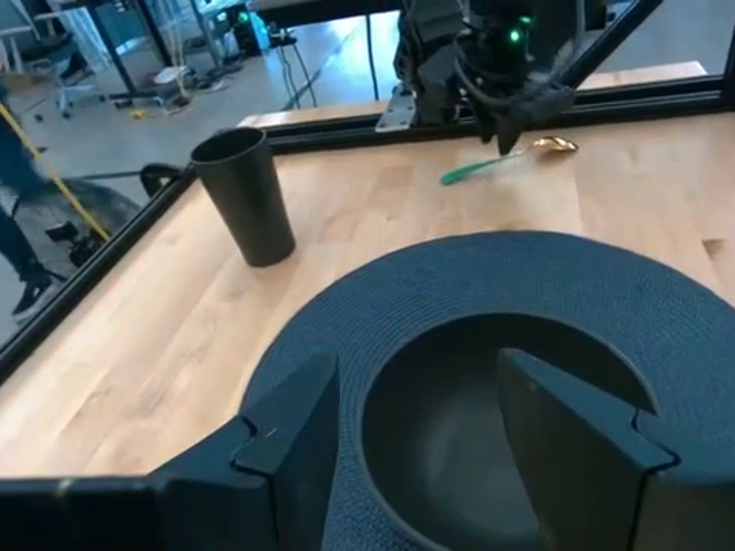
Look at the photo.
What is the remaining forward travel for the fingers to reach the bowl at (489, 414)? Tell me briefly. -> Close to 0.172 meters.
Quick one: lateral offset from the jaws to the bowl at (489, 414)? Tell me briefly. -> Close to 0.066 meters right.
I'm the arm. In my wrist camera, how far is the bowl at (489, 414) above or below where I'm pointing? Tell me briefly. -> 0.133 meters down.
